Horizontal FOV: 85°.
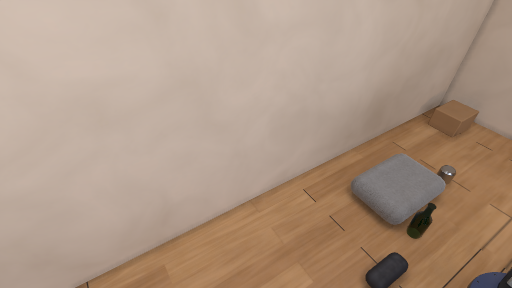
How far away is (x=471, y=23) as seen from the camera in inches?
87.97

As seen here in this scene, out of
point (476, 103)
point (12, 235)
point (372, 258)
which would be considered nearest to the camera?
point (12, 235)

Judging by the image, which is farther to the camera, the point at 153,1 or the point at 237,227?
the point at 237,227

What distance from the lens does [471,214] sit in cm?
182.7

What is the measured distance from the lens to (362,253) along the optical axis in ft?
5.26

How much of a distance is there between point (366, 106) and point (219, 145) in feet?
3.96

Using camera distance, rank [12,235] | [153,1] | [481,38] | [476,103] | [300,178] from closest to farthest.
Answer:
[153,1] < [12,235] < [300,178] < [481,38] < [476,103]

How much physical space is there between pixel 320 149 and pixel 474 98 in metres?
1.71

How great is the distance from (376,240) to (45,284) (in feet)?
5.75

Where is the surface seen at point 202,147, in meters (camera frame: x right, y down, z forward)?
(-0.264, 0.017, 1.373)

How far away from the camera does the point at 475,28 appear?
2.33 m

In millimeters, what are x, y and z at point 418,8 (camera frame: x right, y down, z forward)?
(1006, -839, 1722)

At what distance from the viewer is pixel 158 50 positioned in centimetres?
99.4

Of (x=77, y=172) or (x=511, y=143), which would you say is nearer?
(x=77, y=172)

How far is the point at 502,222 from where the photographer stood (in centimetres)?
178.5

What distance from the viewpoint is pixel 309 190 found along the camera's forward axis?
1.95 m

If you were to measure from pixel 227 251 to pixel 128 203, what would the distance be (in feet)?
2.04

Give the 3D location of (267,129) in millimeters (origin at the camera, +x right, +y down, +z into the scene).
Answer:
(65, -82, 1570)

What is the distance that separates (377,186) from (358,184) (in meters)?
0.12

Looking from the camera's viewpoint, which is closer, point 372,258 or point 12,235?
point 12,235

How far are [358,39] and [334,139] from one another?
0.74 metres

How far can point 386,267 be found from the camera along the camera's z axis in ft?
4.76

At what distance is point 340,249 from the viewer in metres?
1.62
